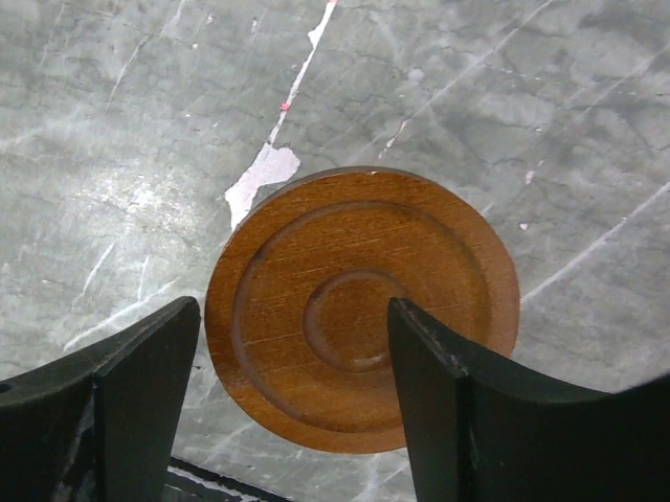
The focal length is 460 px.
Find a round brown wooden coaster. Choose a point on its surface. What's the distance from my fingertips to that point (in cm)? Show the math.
Where the fingertips would meet: pixel (292, 306), depth ~ 14.9 cm
Round brown wooden coaster: pixel (364, 235), depth ~ 14.6 cm
Forward = object depth - fingertip depth = 14.6 - 14.9 = -0.3 cm
Right of the fingertips ~ 2.3 cm
Down from the fingertips ~ -2.3 cm
Straight-line distance = sqrt(forward**2 + right**2 + down**2) = sqrt((-0.3)**2 + 2.3**2 + (-2.3)**2) = 3.3 cm
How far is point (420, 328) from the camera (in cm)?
10.9
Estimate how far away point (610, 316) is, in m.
0.170
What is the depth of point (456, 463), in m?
0.079
